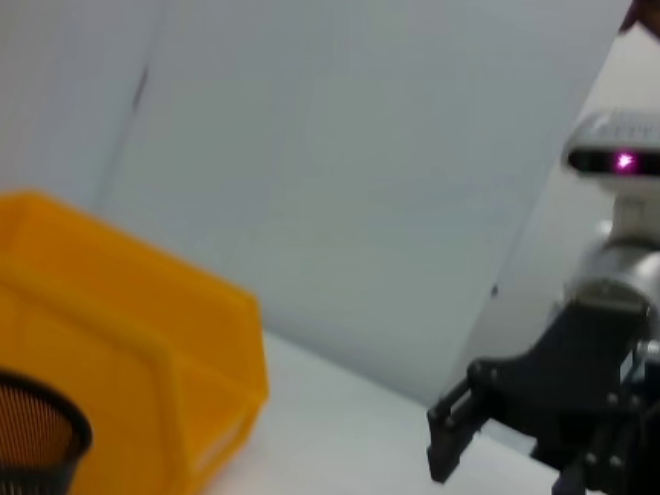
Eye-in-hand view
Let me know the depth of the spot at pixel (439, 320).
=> 36.6 inches.
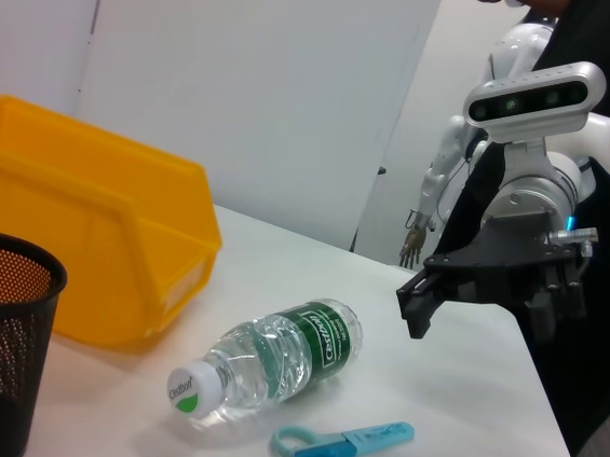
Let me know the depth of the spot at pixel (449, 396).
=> 22.4 inches.
